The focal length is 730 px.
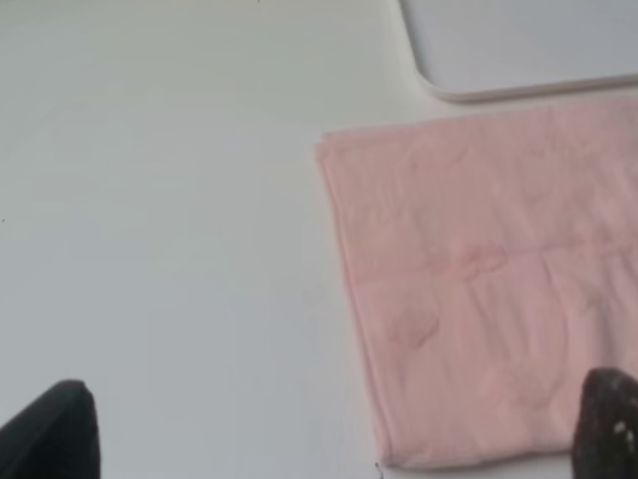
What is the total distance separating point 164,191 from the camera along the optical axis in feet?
1.612

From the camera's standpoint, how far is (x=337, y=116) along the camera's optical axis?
0.530m

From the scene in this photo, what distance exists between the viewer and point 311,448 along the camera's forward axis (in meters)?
0.385

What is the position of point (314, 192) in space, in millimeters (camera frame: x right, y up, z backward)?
(-3, 31, -489)

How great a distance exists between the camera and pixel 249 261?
456 millimetres

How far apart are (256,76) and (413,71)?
119mm

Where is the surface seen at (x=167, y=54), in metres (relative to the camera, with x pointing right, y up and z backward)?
(-0.120, 0.146, -0.575)

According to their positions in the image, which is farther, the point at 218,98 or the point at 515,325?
the point at 218,98

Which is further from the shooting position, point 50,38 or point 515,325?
point 50,38

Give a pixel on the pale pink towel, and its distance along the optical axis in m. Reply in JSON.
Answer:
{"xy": [505, 305], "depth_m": 0.429}

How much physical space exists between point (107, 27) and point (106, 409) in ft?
1.103

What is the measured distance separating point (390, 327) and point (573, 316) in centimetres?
10.3

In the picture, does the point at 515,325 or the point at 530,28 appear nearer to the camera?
the point at 515,325

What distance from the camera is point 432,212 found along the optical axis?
0.472m

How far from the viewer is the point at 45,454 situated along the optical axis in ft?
0.289

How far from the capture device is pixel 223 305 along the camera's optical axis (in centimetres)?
43.8

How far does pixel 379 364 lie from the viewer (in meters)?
0.408

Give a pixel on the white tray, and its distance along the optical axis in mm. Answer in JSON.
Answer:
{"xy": [543, 4], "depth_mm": 594}

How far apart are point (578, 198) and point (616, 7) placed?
0.206 metres
